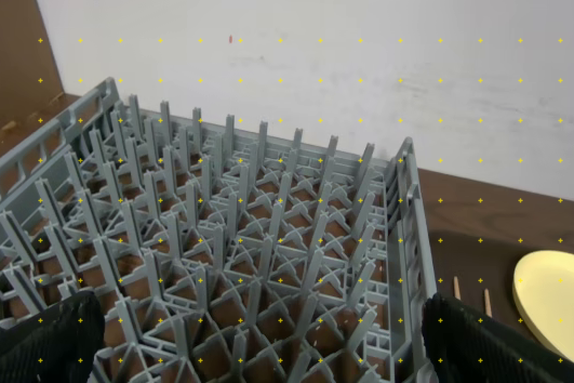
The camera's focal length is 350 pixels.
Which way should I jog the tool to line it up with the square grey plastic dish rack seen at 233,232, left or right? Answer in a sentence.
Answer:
It's left for the square grey plastic dish rack seen at 233,232.
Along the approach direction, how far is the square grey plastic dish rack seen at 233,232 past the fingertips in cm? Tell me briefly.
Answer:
Estimated 31.5 centimetres.
